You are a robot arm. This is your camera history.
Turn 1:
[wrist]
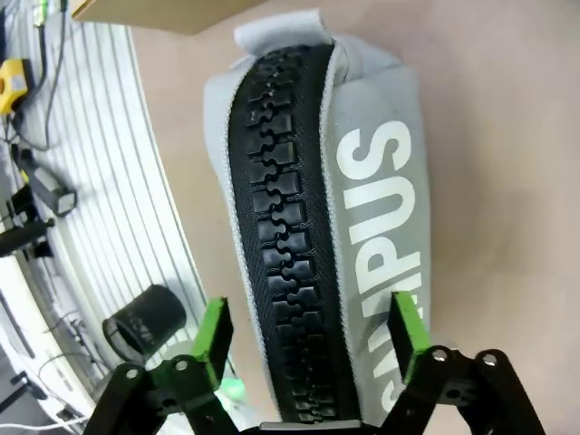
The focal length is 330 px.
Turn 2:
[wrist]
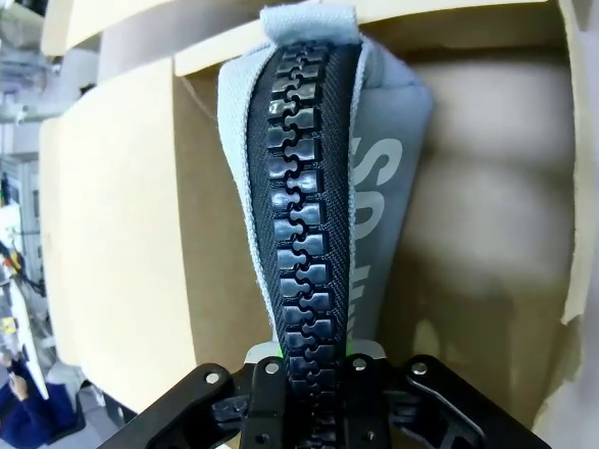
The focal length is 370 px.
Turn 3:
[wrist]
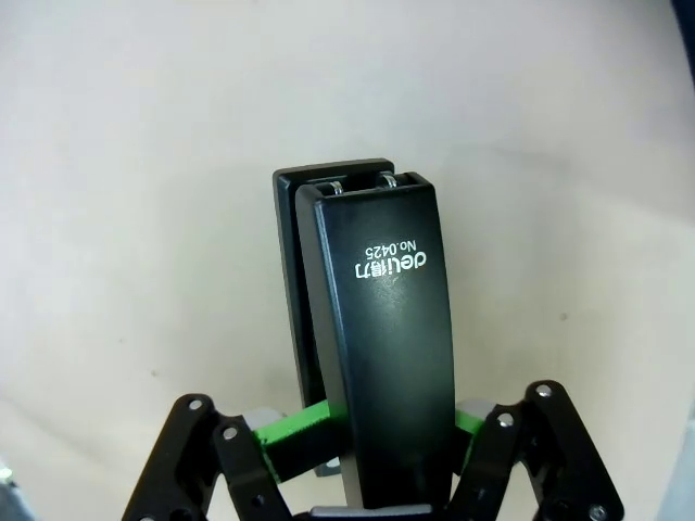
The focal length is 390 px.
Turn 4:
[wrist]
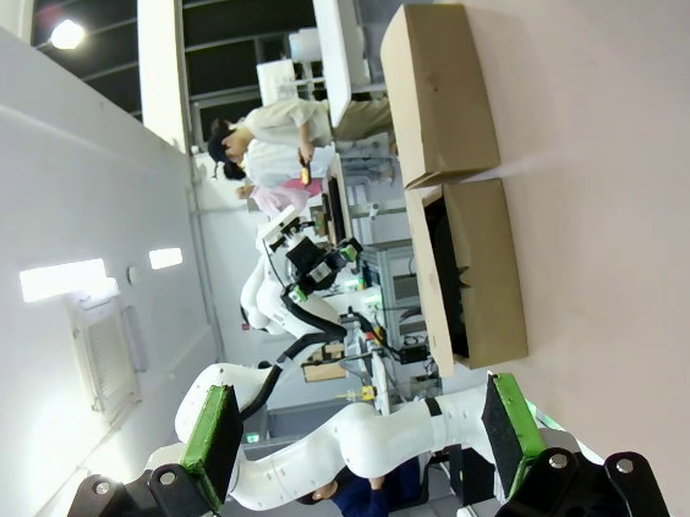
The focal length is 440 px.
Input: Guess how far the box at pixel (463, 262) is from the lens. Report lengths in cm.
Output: 56.4cm
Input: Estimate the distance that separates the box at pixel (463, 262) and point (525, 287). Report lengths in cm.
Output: 9.0cm
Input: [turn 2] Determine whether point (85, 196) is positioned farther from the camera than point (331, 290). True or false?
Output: true
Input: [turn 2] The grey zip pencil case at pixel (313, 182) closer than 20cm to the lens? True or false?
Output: true
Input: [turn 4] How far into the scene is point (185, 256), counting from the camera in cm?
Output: 496.9cm
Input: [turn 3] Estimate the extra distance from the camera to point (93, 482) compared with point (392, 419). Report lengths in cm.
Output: 14.4cm
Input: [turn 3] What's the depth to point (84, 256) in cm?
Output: 19.1cm
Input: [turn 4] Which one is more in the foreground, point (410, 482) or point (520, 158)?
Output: point (520, 158)
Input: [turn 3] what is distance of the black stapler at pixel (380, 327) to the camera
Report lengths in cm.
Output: 9.2cm
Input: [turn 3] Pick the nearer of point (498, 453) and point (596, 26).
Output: point (498, 453)
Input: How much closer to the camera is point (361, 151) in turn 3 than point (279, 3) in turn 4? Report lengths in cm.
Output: 545.8cm
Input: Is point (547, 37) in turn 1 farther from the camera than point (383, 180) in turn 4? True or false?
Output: false
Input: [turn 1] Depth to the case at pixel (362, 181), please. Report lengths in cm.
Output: 12.3cm
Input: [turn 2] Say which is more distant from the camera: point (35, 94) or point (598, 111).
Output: point (35, 94)
